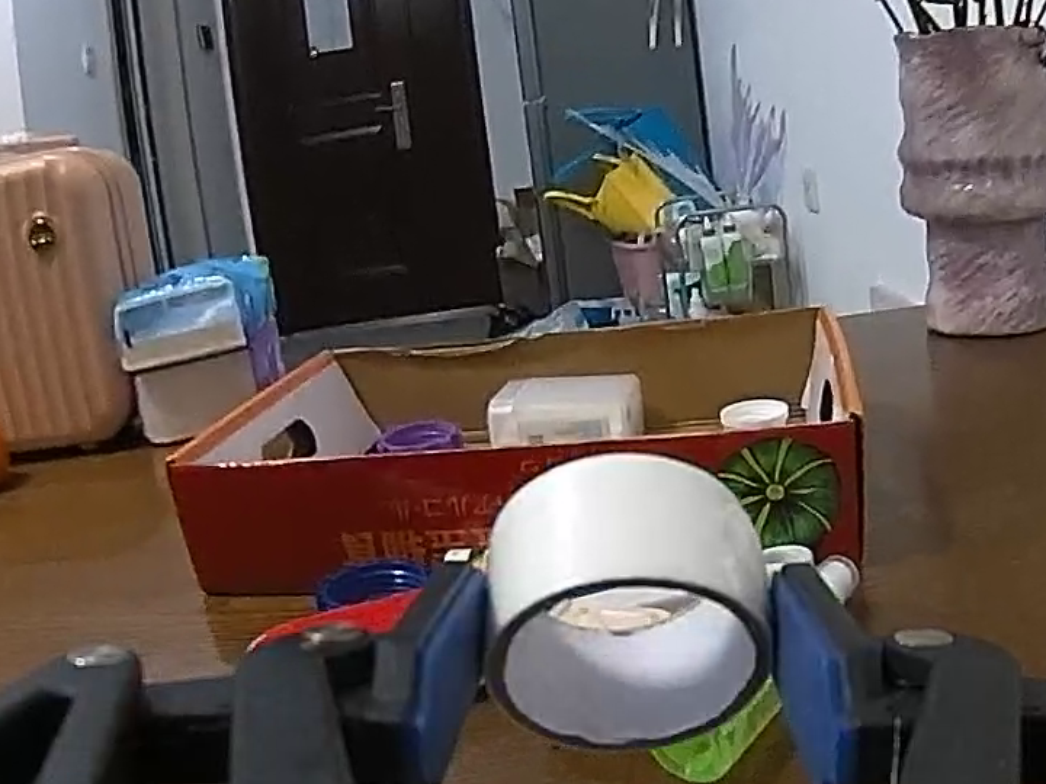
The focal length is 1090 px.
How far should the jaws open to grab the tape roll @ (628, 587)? 1.3 inches or so.
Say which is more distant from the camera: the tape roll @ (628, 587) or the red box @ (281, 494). The more distant is the red box.
